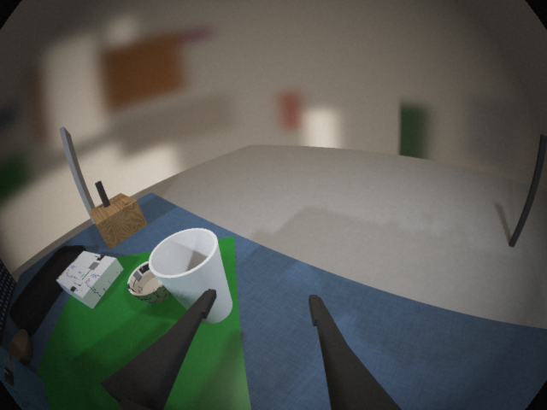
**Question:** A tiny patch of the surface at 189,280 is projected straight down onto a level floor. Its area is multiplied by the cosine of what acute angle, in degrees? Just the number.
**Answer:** 83

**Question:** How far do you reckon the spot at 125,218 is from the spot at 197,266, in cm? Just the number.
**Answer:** 36

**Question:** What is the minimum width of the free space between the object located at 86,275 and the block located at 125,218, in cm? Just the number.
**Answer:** 5

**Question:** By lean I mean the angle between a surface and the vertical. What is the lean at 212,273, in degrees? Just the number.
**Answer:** 7

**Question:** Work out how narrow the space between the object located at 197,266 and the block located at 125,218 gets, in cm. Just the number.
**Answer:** 28

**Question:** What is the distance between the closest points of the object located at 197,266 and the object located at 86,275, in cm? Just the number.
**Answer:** 18

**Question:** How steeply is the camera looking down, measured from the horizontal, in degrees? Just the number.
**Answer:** 28

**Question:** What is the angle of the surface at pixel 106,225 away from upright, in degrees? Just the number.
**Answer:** 1

